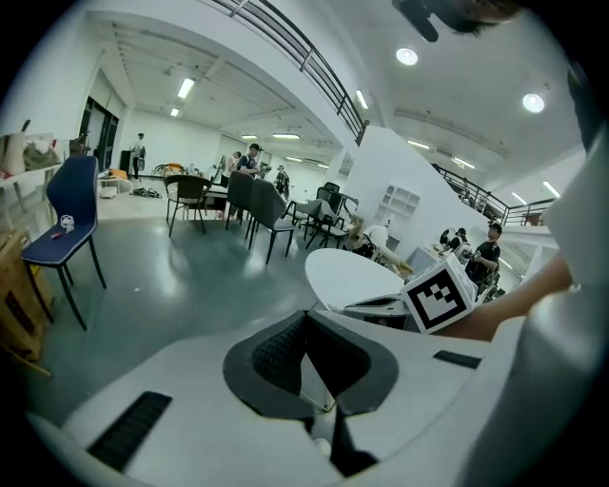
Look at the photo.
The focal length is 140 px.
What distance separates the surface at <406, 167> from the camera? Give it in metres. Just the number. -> 3.47
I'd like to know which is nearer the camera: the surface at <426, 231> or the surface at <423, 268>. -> surface at <423, 268>
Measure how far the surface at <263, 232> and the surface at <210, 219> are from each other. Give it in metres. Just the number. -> 0.90
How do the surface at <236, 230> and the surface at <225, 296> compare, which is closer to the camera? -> surface at <225, 296>
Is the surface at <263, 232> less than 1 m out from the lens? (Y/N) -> N
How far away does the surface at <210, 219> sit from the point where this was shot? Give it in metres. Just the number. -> 2.10
